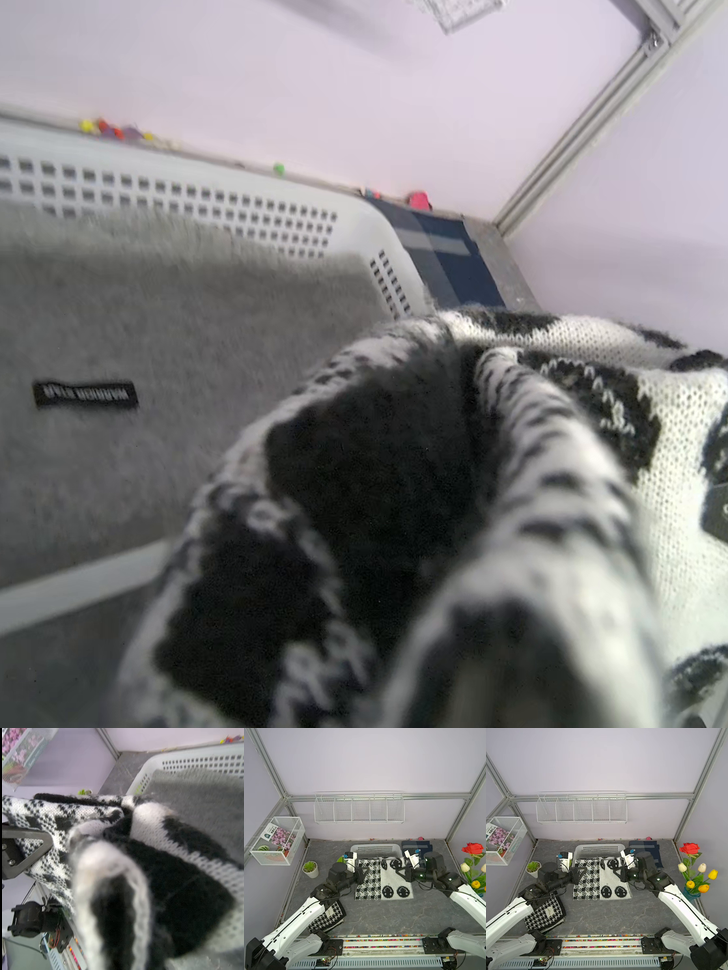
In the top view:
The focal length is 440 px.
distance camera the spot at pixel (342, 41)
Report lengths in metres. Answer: 0.494 m
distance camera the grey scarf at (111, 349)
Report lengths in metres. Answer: 0.289 m
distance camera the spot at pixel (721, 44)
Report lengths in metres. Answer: 0.537 m
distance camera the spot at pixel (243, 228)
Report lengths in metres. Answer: 0.382 m
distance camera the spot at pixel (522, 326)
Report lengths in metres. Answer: 0.152 m
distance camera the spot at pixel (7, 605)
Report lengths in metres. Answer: 0.193 m
